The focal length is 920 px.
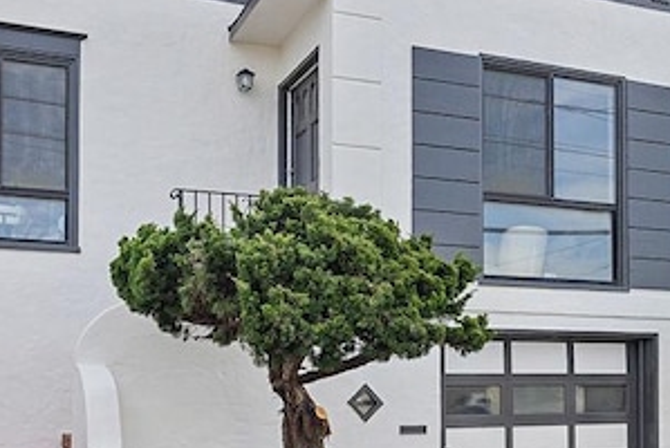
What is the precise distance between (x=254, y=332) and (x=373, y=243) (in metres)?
0.94

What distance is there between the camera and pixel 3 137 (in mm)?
7797

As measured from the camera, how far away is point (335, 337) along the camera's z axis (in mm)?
5349

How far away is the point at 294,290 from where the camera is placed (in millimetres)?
5382

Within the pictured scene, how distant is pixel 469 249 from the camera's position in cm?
797

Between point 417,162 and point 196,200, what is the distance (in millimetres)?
2085

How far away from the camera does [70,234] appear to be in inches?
313

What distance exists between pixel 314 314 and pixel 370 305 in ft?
1.08

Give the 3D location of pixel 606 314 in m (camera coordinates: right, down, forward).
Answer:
(2.44, 0.82, 8.38)

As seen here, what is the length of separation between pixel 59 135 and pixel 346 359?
3654 mm

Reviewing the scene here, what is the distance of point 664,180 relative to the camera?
8.91 m

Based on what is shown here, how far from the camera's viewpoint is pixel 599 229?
8.68 meters

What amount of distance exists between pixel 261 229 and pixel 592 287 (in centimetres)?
393

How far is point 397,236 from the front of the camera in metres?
5.91

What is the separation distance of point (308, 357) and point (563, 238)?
140 inches

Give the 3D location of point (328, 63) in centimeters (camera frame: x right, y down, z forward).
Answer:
(-6, -132, 766)

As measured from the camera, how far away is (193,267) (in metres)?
5.64

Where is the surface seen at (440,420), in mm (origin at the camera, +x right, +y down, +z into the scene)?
(876, 1641, 7671)
